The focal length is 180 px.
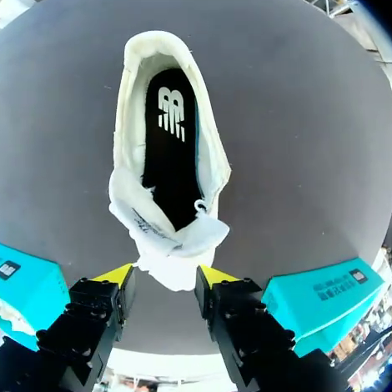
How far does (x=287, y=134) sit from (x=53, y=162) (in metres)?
0.35

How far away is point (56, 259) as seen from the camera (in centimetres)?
24.2

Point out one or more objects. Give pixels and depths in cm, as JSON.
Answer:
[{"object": "raised shoe tongue", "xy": [169, 264], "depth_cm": 18.3}]

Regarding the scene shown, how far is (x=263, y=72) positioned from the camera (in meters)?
0.20

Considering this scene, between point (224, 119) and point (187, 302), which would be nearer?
point (224, 119)

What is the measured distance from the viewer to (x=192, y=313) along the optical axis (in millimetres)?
298

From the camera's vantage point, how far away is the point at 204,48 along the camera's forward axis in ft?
0.60

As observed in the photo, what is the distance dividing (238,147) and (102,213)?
0.694 feet

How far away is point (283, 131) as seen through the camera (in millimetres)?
223

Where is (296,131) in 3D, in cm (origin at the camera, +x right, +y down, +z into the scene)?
(15.6, -9.6, 22.4)

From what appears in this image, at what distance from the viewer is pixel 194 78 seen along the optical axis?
0.385 feet

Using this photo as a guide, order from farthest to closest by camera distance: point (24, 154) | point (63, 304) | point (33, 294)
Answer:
point (63, 304), point (24, 154), point (33, 294)

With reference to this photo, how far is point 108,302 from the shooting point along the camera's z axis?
61mm

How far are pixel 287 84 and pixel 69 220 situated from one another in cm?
40.5

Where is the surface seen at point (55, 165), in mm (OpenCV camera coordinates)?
(-209, -48, 201)

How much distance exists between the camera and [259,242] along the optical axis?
10.41 inches

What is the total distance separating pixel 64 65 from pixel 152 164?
0.23 m
